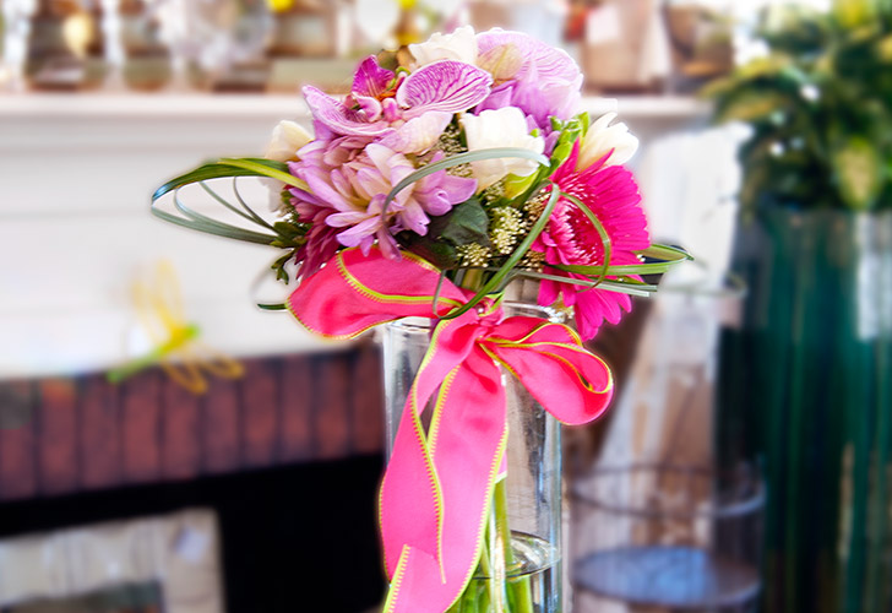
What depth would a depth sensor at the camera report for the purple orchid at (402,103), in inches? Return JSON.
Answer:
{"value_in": 28.0}
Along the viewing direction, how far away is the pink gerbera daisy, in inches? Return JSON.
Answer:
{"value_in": 29.0}
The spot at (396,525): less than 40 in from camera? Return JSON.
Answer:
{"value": true}
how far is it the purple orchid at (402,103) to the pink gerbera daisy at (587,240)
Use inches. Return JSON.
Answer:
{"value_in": 4.7}
